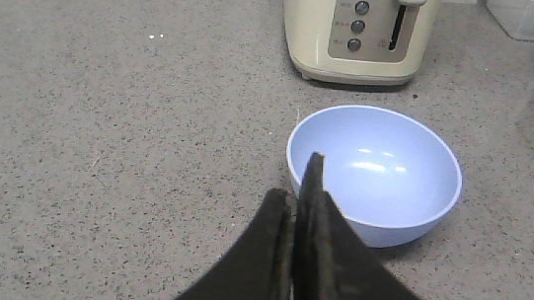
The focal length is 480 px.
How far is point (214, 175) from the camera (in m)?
0.42
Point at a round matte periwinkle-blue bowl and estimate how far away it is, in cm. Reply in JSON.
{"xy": [373, 174], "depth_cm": 42.7}
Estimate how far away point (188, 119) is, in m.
0.47
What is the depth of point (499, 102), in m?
0.56
